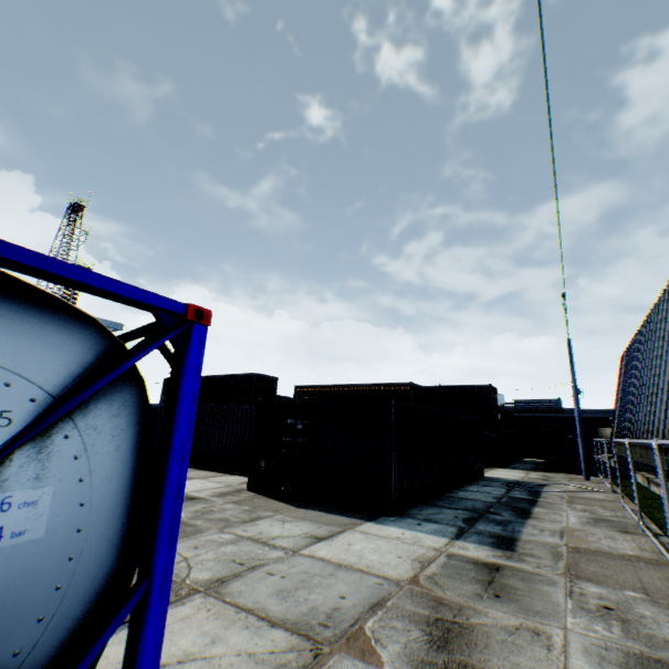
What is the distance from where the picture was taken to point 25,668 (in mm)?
1824

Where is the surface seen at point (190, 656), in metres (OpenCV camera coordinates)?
(-1.36, 3.04, 3.36)

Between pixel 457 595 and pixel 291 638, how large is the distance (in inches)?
96.8

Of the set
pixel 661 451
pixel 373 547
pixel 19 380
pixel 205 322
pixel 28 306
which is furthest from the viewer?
pixel 661 451

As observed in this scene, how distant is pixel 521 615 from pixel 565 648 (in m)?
0.68

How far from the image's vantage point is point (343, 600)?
15.0 ft

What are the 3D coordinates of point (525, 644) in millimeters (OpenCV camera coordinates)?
(2047, 3319, 3803)

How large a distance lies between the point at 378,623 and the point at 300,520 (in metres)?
4.61

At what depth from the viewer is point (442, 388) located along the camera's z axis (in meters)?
30.0

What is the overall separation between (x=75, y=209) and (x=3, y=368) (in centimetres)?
7281

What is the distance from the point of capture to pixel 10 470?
178 centimetres

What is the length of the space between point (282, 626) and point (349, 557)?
2401mm

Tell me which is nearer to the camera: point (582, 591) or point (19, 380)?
point (19, 380)

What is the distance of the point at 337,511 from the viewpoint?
30.9 feet

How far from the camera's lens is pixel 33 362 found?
6.50 feet

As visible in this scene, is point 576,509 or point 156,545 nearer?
point 156,545

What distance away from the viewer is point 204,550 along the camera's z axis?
242 inches

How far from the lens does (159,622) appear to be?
7.58ft

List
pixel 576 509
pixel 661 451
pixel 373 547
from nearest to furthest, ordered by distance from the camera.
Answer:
pixel 373 547 < pixel 576 509 < pixel 661 451

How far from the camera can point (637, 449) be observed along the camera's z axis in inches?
916

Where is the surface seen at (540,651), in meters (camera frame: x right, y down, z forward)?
(2.13, 3.29, 3.68)

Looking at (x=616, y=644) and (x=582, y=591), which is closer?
(x=616, y=644)

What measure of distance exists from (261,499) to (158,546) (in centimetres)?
891
